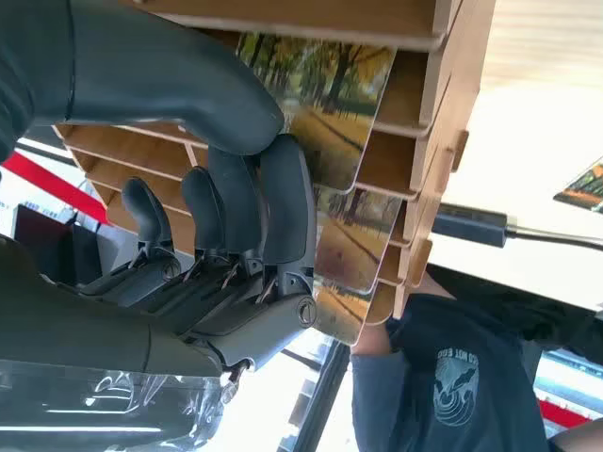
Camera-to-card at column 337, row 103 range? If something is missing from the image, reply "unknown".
10.6 cm
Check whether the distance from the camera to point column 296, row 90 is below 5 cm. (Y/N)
N
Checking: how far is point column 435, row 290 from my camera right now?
67.6 cm
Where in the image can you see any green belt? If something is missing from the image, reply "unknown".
unknown
